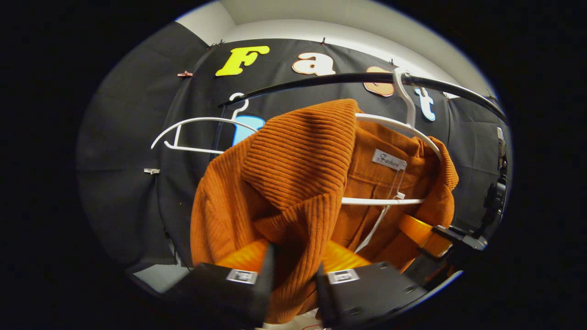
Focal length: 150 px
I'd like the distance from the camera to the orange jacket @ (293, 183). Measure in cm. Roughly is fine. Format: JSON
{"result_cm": 9}
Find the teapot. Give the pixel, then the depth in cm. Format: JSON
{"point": null, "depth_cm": null}
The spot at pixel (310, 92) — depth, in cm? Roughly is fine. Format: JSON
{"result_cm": 63}
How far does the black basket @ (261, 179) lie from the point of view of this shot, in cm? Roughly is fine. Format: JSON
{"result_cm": null}
